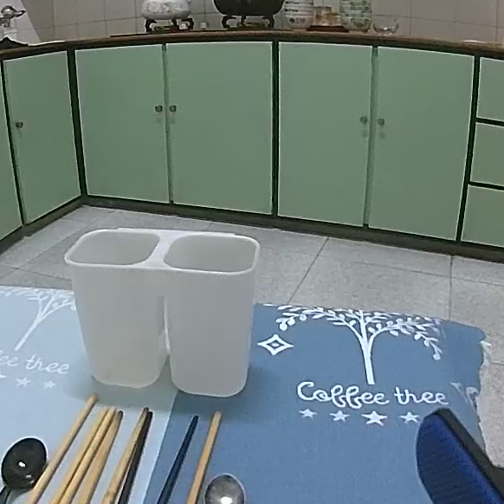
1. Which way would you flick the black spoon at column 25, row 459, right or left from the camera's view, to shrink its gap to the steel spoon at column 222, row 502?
Right
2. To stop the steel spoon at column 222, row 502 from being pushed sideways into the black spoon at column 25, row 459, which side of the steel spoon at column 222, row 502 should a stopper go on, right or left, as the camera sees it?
Left
